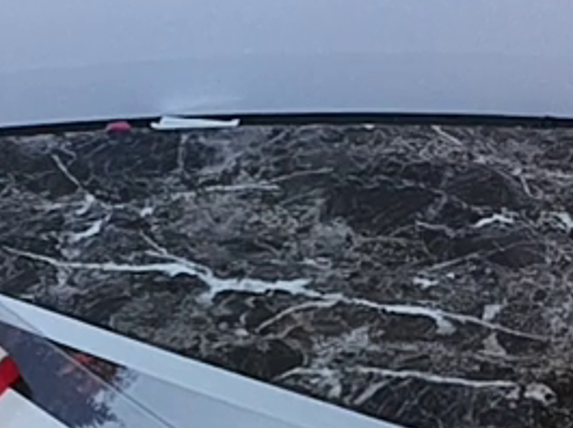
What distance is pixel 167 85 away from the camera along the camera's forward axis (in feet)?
1.770

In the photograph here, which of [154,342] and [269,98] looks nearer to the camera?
[154,342]

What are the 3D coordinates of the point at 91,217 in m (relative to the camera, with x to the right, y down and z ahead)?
(-0.126, 0.001, 0.469)

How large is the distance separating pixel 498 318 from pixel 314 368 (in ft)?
0.348

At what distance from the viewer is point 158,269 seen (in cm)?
43.3

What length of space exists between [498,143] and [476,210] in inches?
2.79

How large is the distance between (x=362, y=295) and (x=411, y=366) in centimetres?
5.4

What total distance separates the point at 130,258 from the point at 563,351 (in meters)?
0.257

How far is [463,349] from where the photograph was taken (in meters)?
0.383

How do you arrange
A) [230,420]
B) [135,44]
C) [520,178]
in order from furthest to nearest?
[135,44] > [520,178] > [230,420]

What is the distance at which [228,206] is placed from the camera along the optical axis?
0.466 meters

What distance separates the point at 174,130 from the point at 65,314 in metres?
0.167

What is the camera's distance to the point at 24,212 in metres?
0.476

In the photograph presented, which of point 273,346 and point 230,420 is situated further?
point 273,346

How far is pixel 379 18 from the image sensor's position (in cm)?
49.7

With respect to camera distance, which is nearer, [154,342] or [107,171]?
[154,342]

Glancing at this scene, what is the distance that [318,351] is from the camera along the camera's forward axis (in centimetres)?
38.7

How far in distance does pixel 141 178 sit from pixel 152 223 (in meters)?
0.045

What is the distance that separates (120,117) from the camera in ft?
1.837

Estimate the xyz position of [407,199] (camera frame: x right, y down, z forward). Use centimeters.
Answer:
(7.6, -0.9, 46.4)

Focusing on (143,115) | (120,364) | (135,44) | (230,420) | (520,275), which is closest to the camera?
(230,420)

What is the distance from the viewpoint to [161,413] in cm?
36.1

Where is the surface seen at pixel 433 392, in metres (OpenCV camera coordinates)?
(0.076, 0.090, 0.366)
